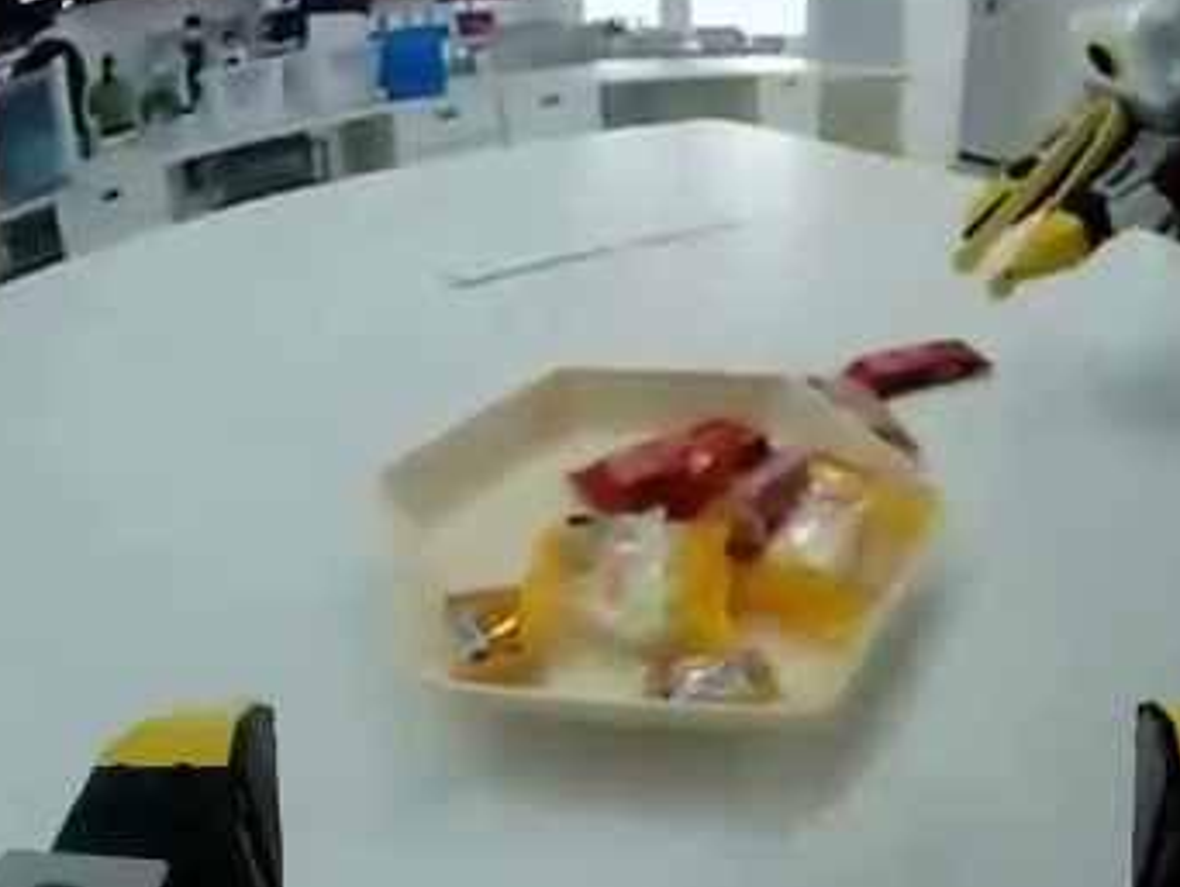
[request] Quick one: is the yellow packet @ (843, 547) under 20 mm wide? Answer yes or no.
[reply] no
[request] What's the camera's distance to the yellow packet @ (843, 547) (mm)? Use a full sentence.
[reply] From where the picture was taken, the yellow packet @ (843, 547) is about 247 mm away.
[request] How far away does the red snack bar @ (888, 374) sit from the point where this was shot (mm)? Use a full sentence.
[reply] The red snack bar @ (888, 374) has a depth from the camera of 400 mm.
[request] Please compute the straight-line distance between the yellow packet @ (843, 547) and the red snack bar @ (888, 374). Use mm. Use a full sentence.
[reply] A straight line from the yellow packet @ (843, 547) to the red snack bar @ (888, 374) would be 175 mm long.
